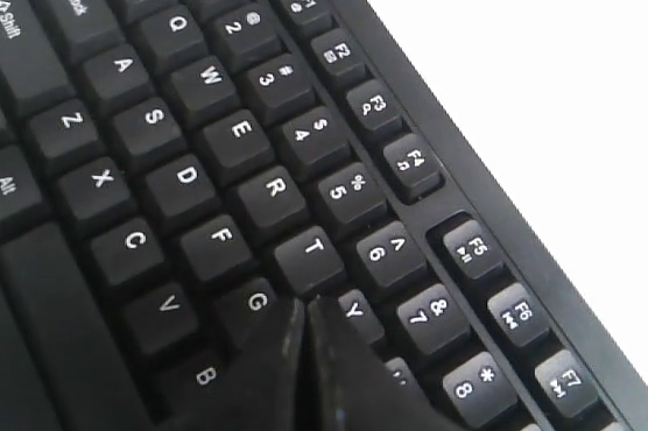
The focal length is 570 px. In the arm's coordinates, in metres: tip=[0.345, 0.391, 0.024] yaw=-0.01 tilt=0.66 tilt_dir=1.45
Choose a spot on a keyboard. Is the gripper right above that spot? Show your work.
Keyboard: pixel (175, 141)
Where the gripper would land: (297, 371)
Offset right in the picture ≈ -0.033 m
Offset up in the picture ≈ 0.058 m
Picture right, in the arm's axes = (cos(yaw), sin(yaw)) = (cos(-0.01), sin(-0.01)) = (1.000, -0.010)
Picture up, in the arm's axes = (-sin(yaw), cos(yaw)) = (0.010, 1.000)
Move = offset right × picture right + offset up × picture up = -0.033 × (1.000, -0.010) + 0.058 × (0.010, 1.000) = (-0.032, 0.058) m
Target = tip + move = (0.345, 0.391) + (-0.032, 0.058) = (0.313, 0.449) m
Length of the move = √((-0.032)² + 0.058²) = 0.066 m
Lined up (within 0.02 m)? 0.066 ≥ 0.02, so no
